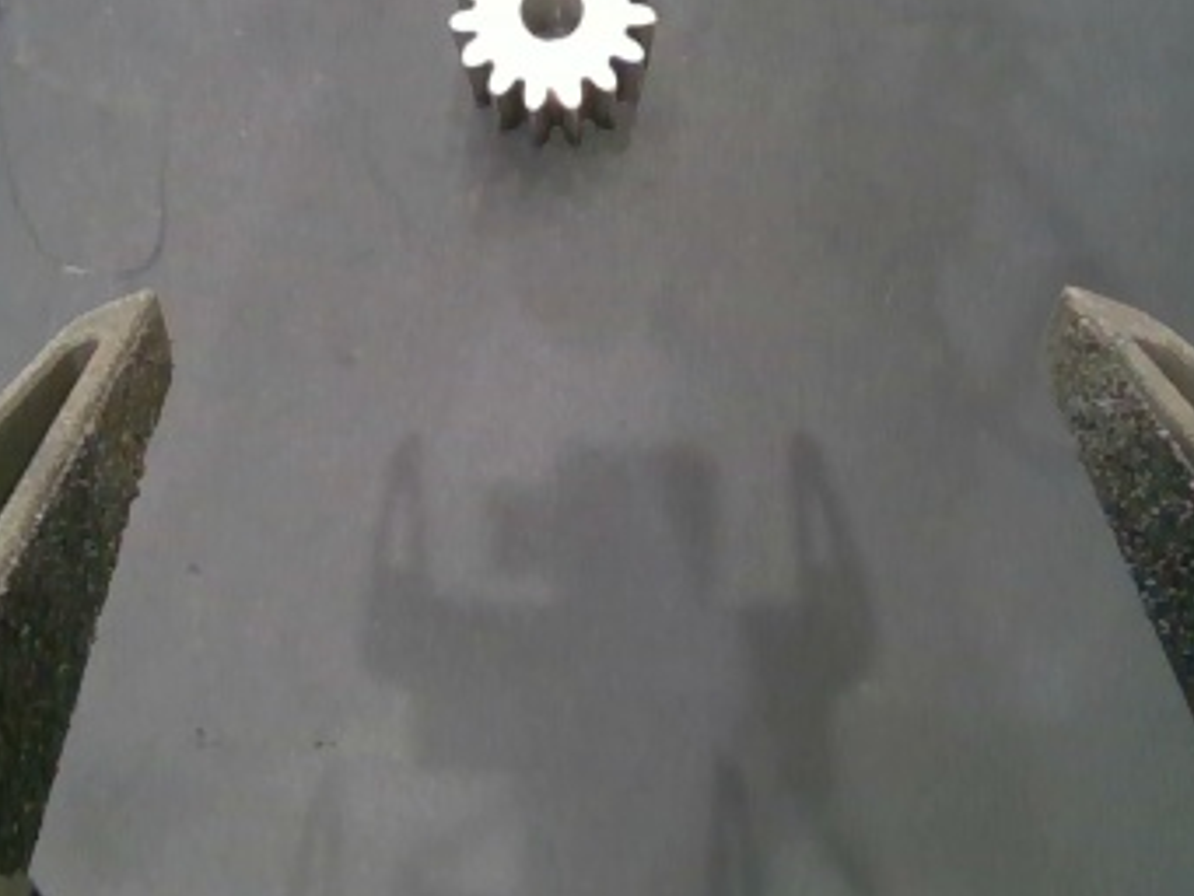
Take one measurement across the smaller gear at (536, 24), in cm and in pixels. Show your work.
Actual size ~ 4.9 cm
Edge pixels: (453, 24), (653, 24)
Apparent size = 653 - 453 = 200 px
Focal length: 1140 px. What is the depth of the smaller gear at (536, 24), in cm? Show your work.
Depth = focal length * actual size / apparent size = 1140 * 4.9 / 200 = 27.9 cm
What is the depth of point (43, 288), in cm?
31.7
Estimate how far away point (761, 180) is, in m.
0.303
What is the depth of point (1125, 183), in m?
0.295
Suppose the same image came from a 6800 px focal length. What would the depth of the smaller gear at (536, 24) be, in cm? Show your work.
Depth = focal length * actual size / apparent size = 6800 * 4.9 / 200 = 166.6 cm
